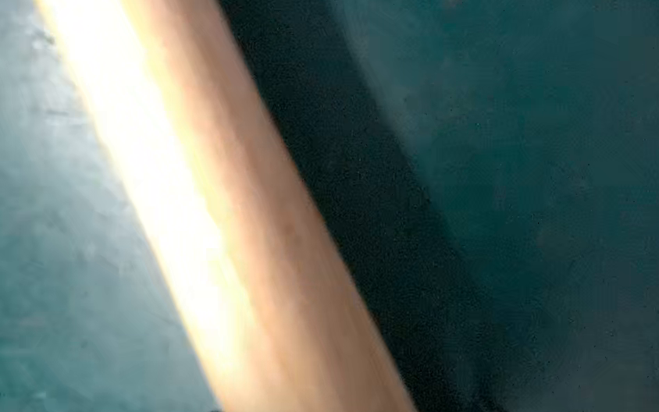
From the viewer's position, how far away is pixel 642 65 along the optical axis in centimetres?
7.7

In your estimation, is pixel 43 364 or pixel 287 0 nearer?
pixel 287 0

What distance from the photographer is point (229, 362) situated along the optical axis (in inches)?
3.16

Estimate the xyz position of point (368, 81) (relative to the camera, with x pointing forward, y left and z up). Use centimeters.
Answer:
(8.5, -0.6, 2.0)

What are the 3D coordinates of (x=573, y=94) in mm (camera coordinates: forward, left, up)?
(80, -38, 17)

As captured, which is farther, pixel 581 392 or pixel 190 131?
pixel 581 392

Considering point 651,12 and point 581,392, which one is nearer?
point 651,12

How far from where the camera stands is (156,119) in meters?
0.07

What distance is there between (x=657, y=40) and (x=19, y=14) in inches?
4.19

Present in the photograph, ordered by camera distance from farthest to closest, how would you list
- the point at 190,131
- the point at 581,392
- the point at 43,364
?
the point at 43,364, the point at 581,392, the point at 190,131

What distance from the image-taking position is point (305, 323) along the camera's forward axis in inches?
3.08

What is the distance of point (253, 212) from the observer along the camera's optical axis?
76 millimetres

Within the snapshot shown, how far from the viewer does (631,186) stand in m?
0.08

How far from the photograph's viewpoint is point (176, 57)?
2.88 inches

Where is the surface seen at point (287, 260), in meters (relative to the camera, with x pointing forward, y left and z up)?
(0.078, 0.006, -0.007)

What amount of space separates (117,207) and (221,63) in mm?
40

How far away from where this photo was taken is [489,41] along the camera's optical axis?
8.0 cm

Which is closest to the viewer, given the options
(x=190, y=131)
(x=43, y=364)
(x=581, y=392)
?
(x=190, y=131)

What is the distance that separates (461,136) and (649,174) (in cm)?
3.0

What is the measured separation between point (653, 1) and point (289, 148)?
6.0 centimetres

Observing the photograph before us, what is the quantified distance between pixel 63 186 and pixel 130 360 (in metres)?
0.04

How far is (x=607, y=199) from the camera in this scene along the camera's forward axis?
0.277ft

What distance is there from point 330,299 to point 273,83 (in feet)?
0.11
